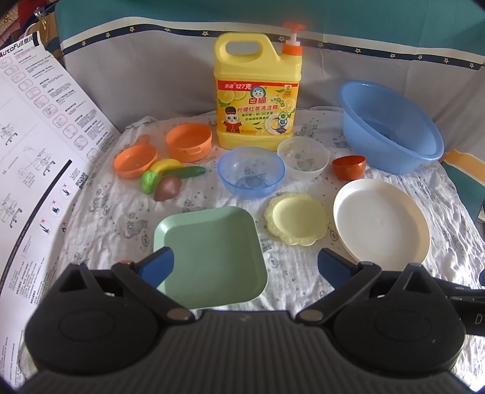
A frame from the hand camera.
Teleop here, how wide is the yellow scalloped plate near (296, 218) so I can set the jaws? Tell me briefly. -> It measures about 10.0 centimeters.
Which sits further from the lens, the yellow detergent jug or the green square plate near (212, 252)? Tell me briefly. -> That's the yellow detergent jug.
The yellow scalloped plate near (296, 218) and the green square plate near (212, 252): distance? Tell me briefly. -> I get 13.4 centimeters.
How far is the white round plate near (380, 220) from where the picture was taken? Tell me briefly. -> That's 33.0 centimeters.
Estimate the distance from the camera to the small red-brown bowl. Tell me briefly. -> The depth is 35.8 centimeters.
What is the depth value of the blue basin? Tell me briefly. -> It's about 49.9 centimeters away.
